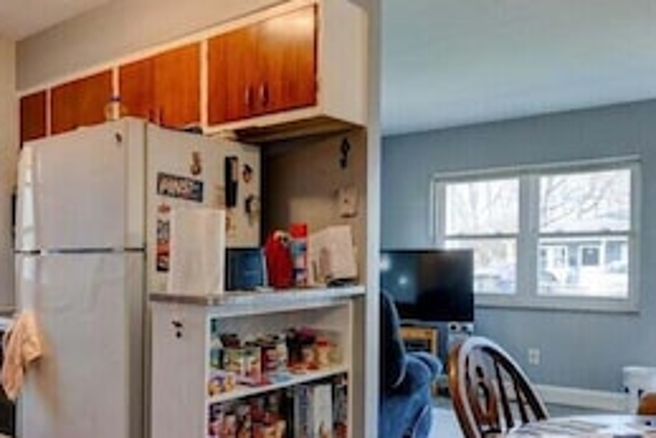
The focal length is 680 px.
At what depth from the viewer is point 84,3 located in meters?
3.50

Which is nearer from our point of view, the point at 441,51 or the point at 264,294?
the point at 264,294

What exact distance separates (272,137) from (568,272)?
419cm

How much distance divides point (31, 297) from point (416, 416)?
2507mm

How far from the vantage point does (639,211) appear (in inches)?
242

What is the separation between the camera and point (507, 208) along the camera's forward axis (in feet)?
22.5

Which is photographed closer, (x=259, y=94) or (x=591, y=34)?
(x=259, y=94)

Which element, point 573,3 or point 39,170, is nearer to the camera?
point 39,170

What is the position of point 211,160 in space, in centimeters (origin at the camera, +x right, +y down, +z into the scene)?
(-50, -24, 281)

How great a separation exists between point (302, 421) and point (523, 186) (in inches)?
181

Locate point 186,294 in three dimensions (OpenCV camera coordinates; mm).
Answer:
(-481, 254, 2194)

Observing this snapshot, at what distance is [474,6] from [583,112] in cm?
287

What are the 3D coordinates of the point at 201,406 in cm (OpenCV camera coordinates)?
(-42, 62, 215)

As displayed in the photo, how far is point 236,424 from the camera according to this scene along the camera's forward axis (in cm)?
247

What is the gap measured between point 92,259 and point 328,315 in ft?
3.35

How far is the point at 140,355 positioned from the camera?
2.38 metres

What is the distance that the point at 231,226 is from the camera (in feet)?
9.54

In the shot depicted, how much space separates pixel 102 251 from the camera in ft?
7.88

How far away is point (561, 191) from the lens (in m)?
6.59

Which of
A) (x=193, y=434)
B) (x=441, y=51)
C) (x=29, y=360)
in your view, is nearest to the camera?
(x=193, y=434)

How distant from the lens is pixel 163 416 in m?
2.24

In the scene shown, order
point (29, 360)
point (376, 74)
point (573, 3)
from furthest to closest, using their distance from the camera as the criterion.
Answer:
1. point (573, 3)
2. point (376, 74)
3. point (29, 360)

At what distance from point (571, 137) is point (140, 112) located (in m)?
4.40
